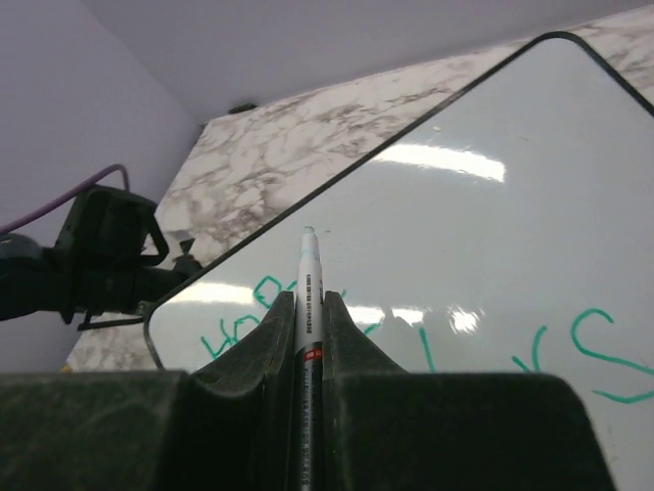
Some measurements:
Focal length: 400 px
[request] What's the camera's distance to point (612, 247)? A rough figure will do.
[reply] 27 centimeters
[request] please estimate depth for the white marker @ (309, 268)
A rough figure will do.
[reply] 15 centimeters
[request] How far does point (370, 105) lie from the point of view of this shot? A rough figure will do.
[reply] 66 centimeters
[request] What distance is point (439, 262) from the camera at? A rough figure will do.
[reply] 29 centimeters
[request] how far point (355, 23) from the white marker @ (309, 268)
A rough figure will do.
[reply] 62 centimeters
